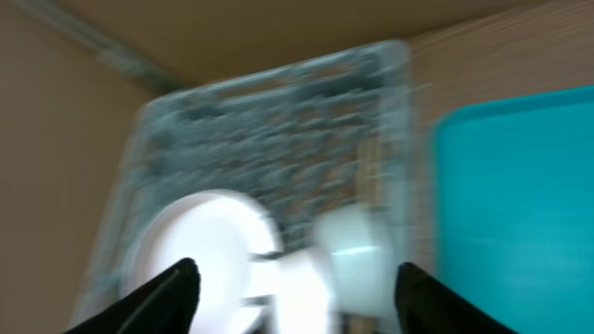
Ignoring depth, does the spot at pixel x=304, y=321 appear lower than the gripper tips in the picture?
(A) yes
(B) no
(A) yes

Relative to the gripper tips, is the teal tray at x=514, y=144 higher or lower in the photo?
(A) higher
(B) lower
(A) higher

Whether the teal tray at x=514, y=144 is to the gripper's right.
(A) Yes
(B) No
(A) Yes

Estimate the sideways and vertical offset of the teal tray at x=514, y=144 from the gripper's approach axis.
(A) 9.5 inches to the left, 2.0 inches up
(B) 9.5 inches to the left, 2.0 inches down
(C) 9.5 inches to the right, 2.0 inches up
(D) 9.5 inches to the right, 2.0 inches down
(D) 9.5 inches to the right, 2.0 inches down

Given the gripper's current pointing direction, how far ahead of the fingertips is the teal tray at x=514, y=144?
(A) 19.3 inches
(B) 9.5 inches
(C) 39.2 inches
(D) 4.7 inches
(B) 9.5 inches

